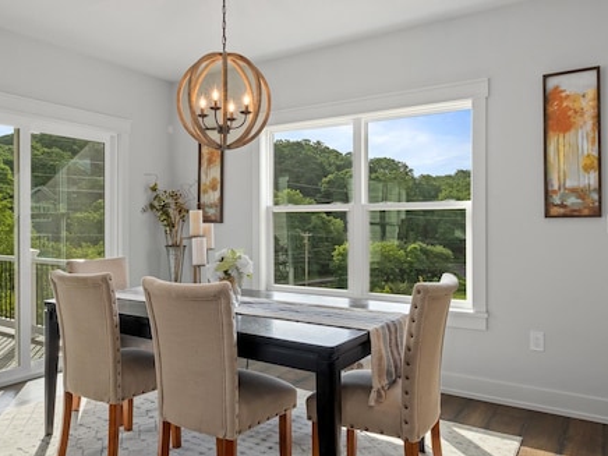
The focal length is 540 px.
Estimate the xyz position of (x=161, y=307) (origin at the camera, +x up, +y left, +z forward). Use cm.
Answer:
(-32, 57, 209)

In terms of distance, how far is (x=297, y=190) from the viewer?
4633mm

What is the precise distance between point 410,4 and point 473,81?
0.67 metres

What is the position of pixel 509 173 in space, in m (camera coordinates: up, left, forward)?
(0.35, -1.33, 3.63)

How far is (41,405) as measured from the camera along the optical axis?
10.9ft

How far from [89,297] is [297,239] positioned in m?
2.42

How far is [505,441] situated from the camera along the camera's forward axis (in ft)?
9.79

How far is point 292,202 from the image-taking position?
4.65m

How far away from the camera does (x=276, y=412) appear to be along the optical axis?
2.27 metres

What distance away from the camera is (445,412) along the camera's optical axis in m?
3.44

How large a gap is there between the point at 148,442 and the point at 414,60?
3.09 meters

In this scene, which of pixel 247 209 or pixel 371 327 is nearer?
pixel 371 327

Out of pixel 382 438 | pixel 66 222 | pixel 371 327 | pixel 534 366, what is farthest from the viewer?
pixel 66 222

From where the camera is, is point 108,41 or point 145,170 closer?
point 108,41

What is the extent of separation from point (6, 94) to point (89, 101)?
2.47 feet

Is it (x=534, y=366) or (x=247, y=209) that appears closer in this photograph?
(x=534, y=366)

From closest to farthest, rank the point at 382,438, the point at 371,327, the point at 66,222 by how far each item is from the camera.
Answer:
the point at 371,327
the point at 382,438
the point at 66,222

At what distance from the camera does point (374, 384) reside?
2.13m

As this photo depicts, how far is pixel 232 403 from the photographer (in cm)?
201

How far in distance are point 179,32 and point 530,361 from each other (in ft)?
10.8

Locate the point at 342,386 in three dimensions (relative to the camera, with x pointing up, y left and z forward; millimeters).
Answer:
(-673, -158, 2286)

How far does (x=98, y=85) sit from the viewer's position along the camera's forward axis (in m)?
4.43

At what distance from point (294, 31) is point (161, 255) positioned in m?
2.47
